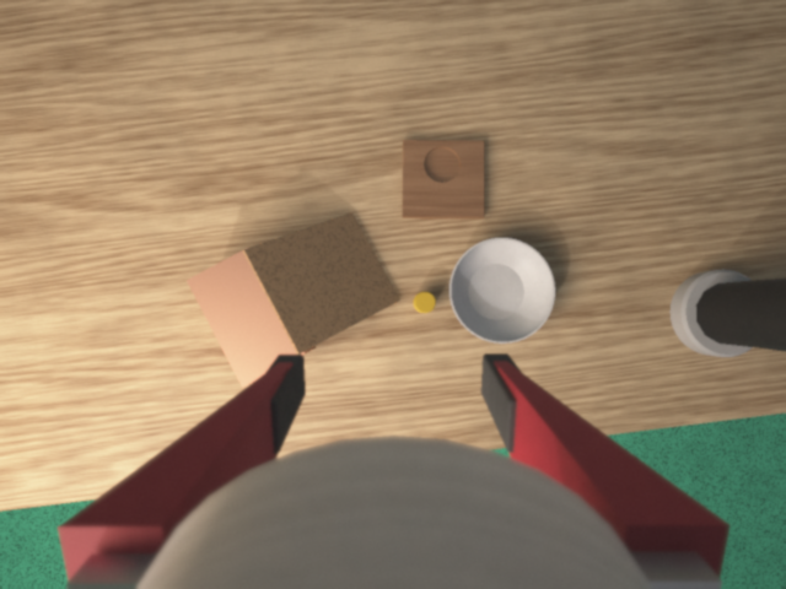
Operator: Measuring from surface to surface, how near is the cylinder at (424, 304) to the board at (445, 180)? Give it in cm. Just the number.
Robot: 7.9
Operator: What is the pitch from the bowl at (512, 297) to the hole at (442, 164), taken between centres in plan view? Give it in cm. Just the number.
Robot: 14.6
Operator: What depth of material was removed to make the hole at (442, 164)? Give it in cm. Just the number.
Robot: 0.5
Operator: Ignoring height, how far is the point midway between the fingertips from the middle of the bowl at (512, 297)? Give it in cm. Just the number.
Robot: 12.0
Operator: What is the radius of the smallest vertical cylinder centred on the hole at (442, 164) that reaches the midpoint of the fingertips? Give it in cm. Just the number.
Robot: 18.7
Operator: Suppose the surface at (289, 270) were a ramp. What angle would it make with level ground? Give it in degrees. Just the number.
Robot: 32
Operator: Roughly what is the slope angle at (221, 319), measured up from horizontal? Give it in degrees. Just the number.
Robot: 0
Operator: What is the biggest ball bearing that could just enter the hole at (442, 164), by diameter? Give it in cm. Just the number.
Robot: 3.9
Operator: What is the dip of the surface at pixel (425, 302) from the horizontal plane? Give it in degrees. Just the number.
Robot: 0
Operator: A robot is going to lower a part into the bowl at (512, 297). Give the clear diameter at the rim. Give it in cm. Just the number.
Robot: 10.3
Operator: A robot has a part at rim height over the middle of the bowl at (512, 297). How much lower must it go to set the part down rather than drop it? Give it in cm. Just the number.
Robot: 2.4
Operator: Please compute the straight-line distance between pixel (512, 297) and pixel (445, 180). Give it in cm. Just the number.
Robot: 14.3
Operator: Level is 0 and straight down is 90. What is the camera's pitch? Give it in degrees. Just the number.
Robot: 88
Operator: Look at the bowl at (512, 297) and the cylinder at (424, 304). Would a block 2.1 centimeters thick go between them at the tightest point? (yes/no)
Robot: no
